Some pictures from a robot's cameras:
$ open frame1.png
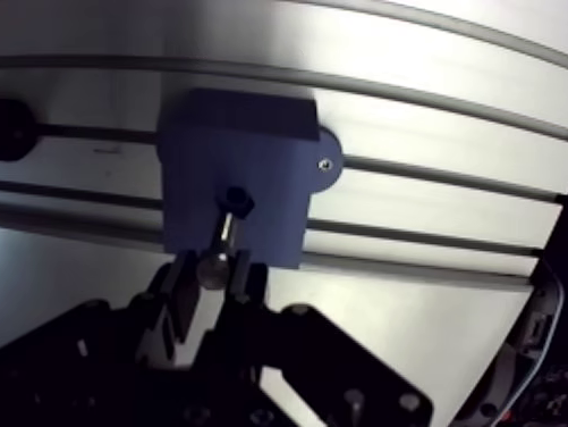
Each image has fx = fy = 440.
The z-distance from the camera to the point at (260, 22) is 234 mm.
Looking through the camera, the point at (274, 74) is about 255 mm away.
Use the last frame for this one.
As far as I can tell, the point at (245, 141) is 199 mm from the camera.
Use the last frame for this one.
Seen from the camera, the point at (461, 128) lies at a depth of 261 mm.
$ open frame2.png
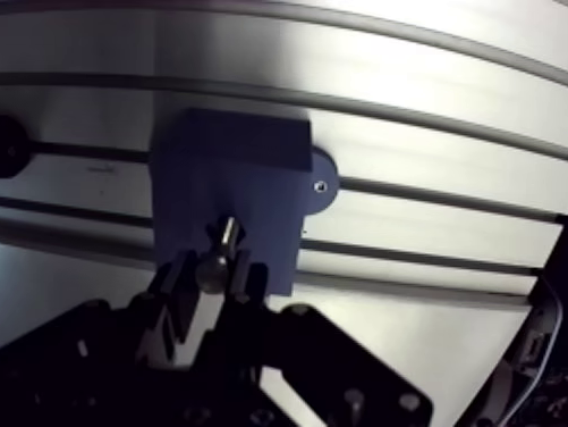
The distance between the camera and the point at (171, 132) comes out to 216 mm.
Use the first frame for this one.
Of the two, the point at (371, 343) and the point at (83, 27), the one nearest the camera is the point at (83, 27).
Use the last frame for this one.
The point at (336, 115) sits 250 mm from the camera.
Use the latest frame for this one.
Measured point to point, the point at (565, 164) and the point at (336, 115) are 165 mm apart.
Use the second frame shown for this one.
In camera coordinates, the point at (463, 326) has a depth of 317 mm.
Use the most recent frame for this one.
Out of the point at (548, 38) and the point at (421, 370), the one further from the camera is the point at (421, 370).
